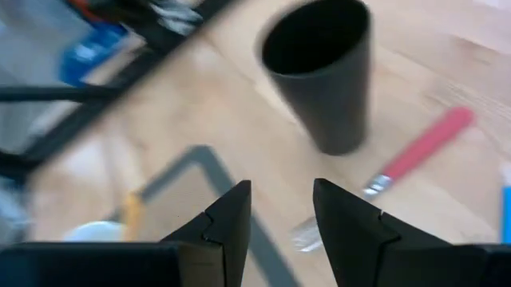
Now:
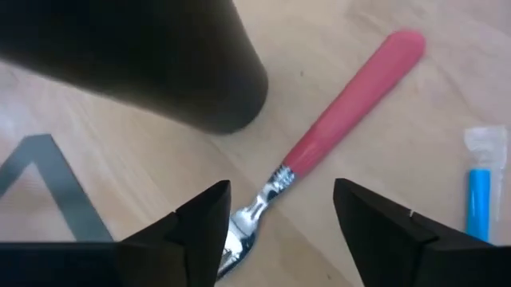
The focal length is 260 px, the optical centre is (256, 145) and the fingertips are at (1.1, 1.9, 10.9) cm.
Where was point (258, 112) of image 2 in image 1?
[357, 145]
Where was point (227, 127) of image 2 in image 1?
[340, 149]
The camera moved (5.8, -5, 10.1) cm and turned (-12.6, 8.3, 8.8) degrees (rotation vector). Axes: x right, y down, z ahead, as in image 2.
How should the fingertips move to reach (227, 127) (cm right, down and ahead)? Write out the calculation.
Match in image 1: (340, 149)
Lens distortion: small
Without the rotation = (340, 149) rotated by (12.6, -8.3, -8.8) degrees = (297, 82)
Shift in x = 297 - 227 = 70 px
Pixels from centre = 297 - 256 = 41 px
Depth = (focal length * move right - pixels from centre * move ahead) / shift = (260 * 5.8 - 41 * 10.1) / 70 = (1508 - 414.1) / 70 = 1093.9 / 70 = 15.6 cm
Right of the camera = (x - centre x) * depth / focal length = (227 - 256) * 15.6 / 260 = -1.7 cm
Down from the camera = (y - centre y) * depth / focal length = (127 - 145) * 15.6 / 260 = -1.1 cm
Offset = (right, down, depth) - fingertips = (-1.7, -1.1, 15.6) - (1.1, 1.9, 10.9) = (-2.8, -3.0, 4.7) cm
Between the fingers? no
